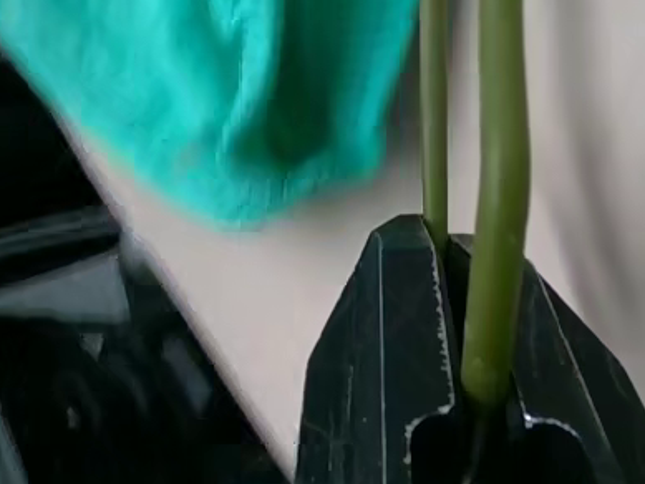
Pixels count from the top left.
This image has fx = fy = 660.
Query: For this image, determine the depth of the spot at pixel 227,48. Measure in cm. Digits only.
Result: 13.5
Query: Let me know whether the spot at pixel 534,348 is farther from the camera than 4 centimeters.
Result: yes
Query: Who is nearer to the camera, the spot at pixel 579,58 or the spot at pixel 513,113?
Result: spot at pixel 513,113
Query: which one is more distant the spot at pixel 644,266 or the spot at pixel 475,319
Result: spot at pixel 644,266
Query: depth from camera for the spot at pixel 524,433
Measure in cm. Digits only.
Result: 6.0
